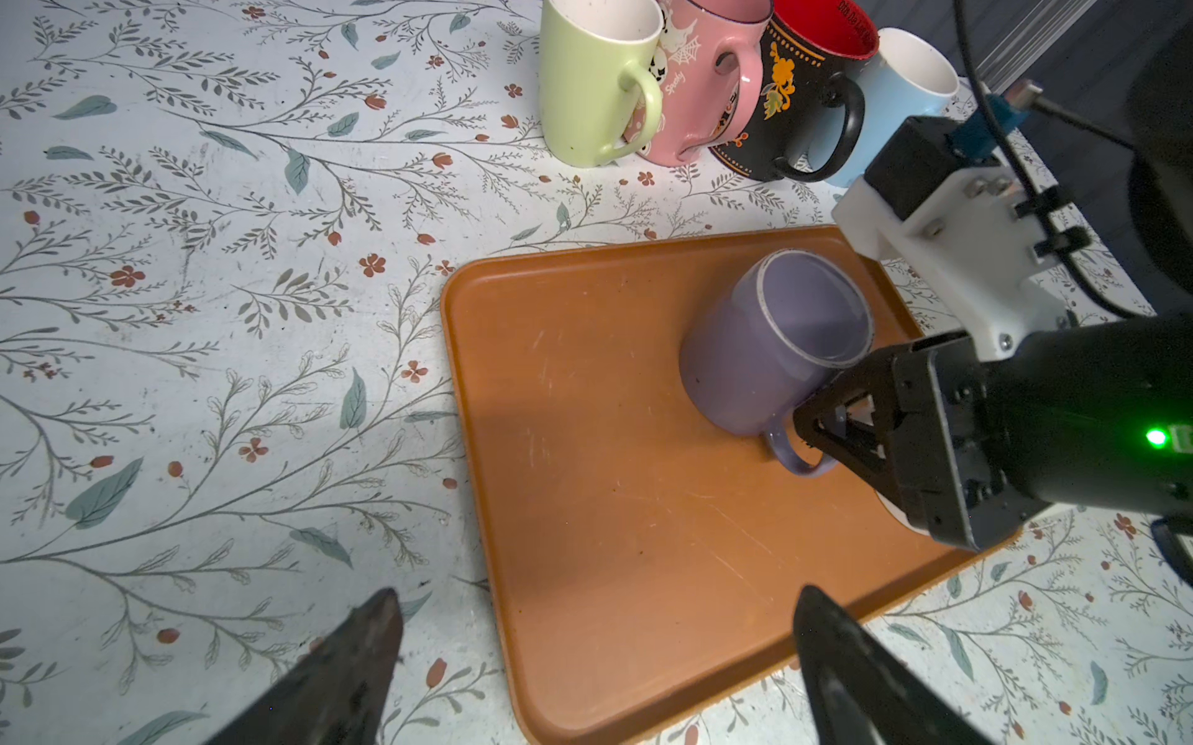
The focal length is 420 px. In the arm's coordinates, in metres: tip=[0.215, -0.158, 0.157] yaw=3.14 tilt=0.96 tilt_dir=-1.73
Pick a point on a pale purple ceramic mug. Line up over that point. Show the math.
Pale purple ceramic mug: at (761, 362)
Spot straight below the gripper: (533, 609)
Error right in the picture ≈ 0.112 m
Error up in the picture ≈ 0.112 m
Picture right, in the arm's axes = (cos(yaw), sin(yaw)) = (cos(3.14), sin(3.14)) = (-1.000, 0.002)
Picture up, in the arm's axes = (-sin(yaw), cos(yaw)) = (-0.002, -1.000)
Move = error right × picture right + error up × picture up = 0.112 × (-1.000, 0.002) + 0.112 × (-0.002, -1.000) = (-0.112, -0.112) m
Goal = tip + move = (0.215, -0.158) + (-0.112, -0.112) = (0.103, -0.270) m
Length of the move = √((-0.112)² + (-0.112)²) = 0.158 m
Lined up to begin with (within 0.02 m)? 0.158 ≥ 0.02, so no
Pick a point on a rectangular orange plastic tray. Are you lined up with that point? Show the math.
Rectangular orange plastic tray: at (614, 516)
Spot straight below the gripper: (533, 609)
Error right in the picture ≈ 0.044 m
Error up in the picture ≈ 0.045 m
Picture right, in the arm's axes = (cos(yaw), sin(yaw)) = (cos(3.14), sin(3.14)) = (-1.000, 0.002)
Picture up, in the arm's axes = (-sin(yaw), cos(yaw)) = (-0.002, -1.000)
Move = error right × picture right + error up × picture up = 0.044 × (-1.000, 0.002) + 0.045 × (-0.002, -1.000) = (-0.044, -0.045) m
Goal = tip + move = (0.215, -0.158) + (-0.044, -0.045) = (0.171, -0.203) m
Length of the move = √((-0.044)² + (-0.045)²) = 0.063 m
Lined up (within 0.02 m)? 0.063 ≥ 0.02, so no
